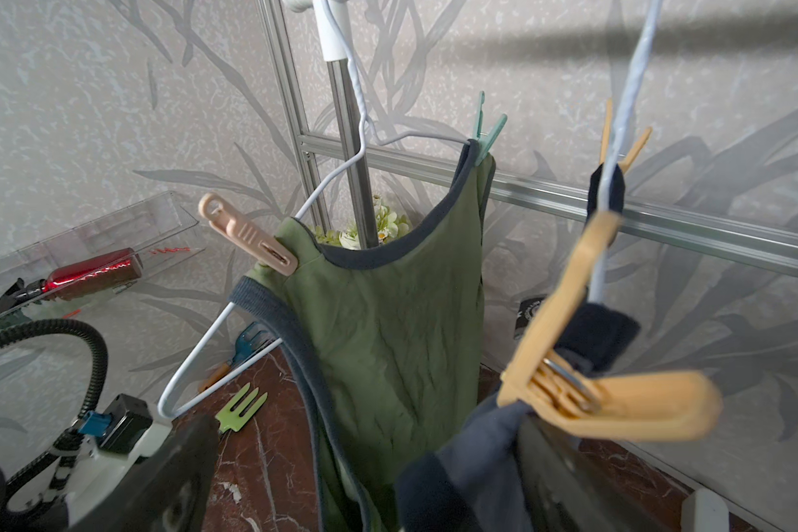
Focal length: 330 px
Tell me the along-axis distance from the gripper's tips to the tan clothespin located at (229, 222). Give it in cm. 9.7 cm more.
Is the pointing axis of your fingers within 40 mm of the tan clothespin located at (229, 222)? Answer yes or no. No
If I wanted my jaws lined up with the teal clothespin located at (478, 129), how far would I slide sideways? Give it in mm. Probably 128 mm to the right.
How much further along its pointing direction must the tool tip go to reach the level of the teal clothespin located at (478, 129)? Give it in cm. The teal clothespin located at (478, 129) is 33.2 cm ahead.
